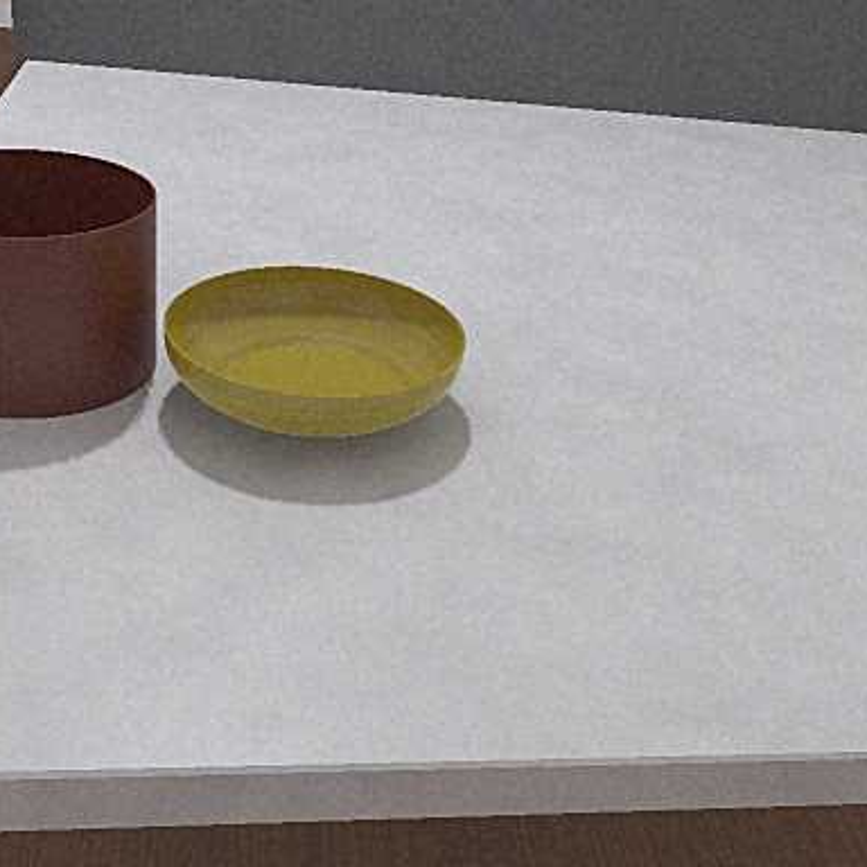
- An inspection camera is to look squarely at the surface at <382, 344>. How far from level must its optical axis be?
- 57 degrees
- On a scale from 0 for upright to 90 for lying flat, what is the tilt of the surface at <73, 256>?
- 0 degrees
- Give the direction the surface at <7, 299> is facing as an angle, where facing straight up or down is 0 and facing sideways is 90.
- 90 degrees
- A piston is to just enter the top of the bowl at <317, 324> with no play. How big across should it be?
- 6 inches
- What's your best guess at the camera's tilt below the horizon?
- 30 degrees
